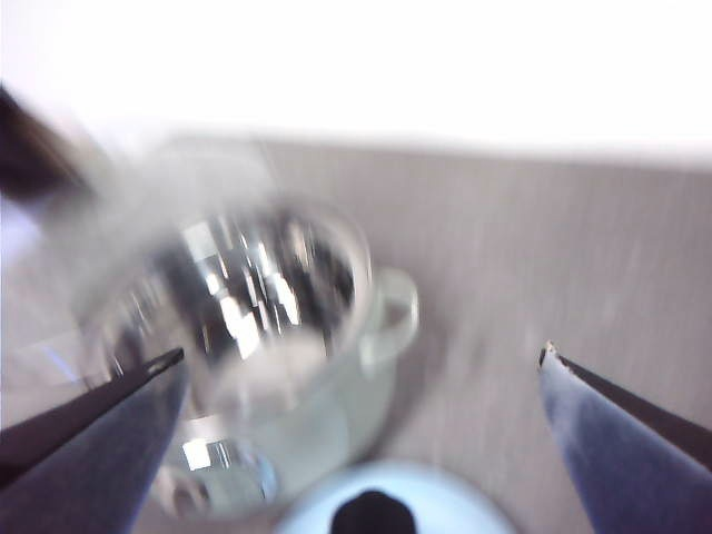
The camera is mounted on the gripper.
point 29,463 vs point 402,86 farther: point 402,86
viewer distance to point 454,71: 27 in
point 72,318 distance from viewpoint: 25 in
